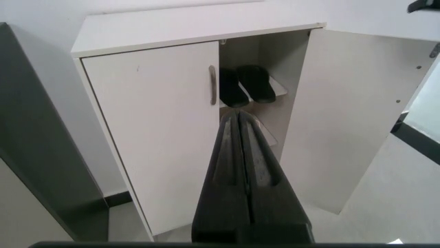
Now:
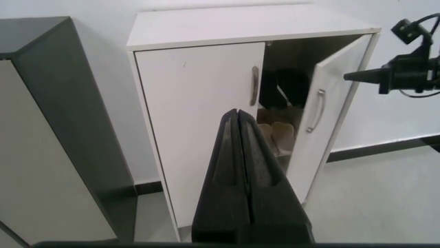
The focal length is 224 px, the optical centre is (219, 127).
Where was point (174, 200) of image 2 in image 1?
[146, 208]
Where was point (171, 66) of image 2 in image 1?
[124, 71]
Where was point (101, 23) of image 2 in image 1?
[46, 29]
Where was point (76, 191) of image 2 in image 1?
[34, 213]
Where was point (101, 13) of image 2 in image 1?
[44, 18]
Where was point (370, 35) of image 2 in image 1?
[319, 29]
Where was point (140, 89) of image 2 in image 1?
[93, 97]
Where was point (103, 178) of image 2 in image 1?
[65, 195]
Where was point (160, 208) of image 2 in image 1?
[134, 218]
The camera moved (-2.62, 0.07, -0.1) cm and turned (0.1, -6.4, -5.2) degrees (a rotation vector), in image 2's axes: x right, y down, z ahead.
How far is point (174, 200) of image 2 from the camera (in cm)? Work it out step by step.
In image 1: (146, 208)
Lens distortion: small
Corrected for the turn = (146, 208) rotated by (-0.1, 6.4, 5.2) degrees = (166, 200)
Disparity in x = 166 - 174 = -8 px, too small to triangulate
Depth ~ 64.6 cm
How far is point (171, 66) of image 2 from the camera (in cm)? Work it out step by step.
In image 1: (124, 71)
Lens distortion: small
Corrected for the turn = (124, 71) rotated by (-0.1, 6.4, 5.2) degrees = (157, 67)
Disparity in x = 157 - 171 = -14 px
Pixels from centre = 157 - 219 = -62 px
Depth = (focal length * move right - pixels from centre * move ahead) / disparity = (224 * (-2.62) - (-62) * (-0.1)) / (-14) = (-586.88 - 6.2) / (-14) = -593.08 / (-14) = 42.4 cm
